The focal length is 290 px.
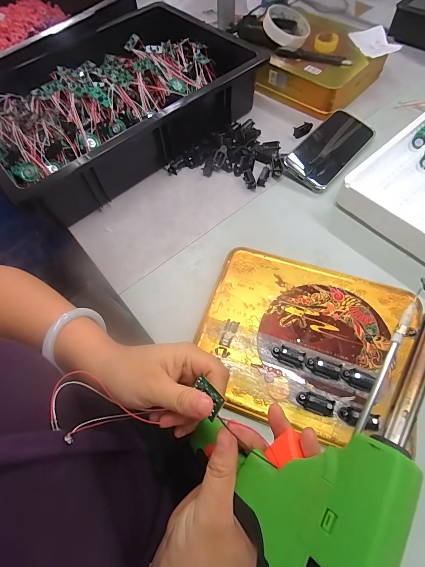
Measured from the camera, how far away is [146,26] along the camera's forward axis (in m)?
0.551

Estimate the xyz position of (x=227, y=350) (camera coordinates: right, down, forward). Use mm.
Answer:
(17, 75, 330)

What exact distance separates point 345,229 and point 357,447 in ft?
1.069

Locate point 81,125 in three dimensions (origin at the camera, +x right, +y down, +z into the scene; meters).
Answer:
(-0.206, -0.248, 0.455)

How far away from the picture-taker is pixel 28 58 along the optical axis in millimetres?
497

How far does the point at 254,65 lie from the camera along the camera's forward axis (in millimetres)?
448

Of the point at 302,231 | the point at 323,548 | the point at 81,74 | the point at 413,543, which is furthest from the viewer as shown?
the point at 81,74

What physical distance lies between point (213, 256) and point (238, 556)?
0.994ft

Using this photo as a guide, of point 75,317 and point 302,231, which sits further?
point 302,231

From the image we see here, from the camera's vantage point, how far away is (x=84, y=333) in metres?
0.261

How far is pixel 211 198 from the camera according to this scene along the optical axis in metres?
0.454

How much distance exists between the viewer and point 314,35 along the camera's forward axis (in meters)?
0.538

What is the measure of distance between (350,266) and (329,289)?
0.062m

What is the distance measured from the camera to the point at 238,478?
18.5 centimetres

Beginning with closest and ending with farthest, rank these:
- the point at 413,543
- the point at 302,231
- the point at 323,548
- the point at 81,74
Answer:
the point at 323,548
the point at 413,543
the point at 302,231
the point at 81,74

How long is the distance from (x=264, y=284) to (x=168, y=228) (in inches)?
6.56

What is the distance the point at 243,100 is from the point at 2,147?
404mm

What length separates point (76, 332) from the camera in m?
0.260

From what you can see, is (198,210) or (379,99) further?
(379,99)

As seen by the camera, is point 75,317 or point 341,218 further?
point 341,218

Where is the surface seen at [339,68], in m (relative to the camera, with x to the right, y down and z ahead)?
(0.220, -0.373, 0.501)

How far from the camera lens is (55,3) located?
0.727 metres

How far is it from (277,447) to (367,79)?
63.9 centimetres
